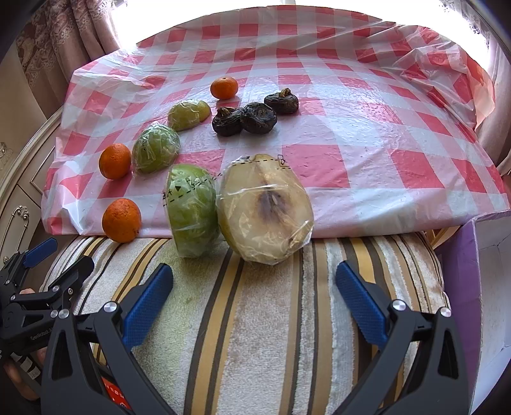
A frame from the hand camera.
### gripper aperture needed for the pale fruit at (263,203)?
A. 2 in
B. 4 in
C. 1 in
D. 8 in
A. 2 in

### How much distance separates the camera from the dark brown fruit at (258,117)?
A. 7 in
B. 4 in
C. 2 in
A. 7 in

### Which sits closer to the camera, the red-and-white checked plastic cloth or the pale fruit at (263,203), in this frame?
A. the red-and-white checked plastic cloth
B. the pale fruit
B. the pale fruit

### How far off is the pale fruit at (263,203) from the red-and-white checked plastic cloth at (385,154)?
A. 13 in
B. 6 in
B. 6 in

